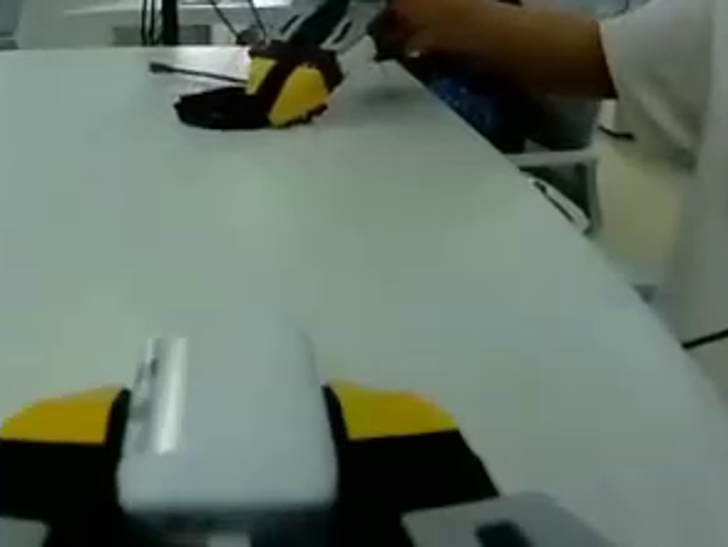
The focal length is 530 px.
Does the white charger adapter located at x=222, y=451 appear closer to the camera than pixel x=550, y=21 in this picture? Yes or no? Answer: Yes.
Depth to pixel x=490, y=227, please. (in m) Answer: 0.236
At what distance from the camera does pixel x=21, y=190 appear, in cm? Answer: 22.1
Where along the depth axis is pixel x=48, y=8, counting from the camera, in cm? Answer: 373.5
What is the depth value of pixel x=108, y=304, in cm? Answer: 15.8
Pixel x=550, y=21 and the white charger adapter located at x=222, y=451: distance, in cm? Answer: 46.9
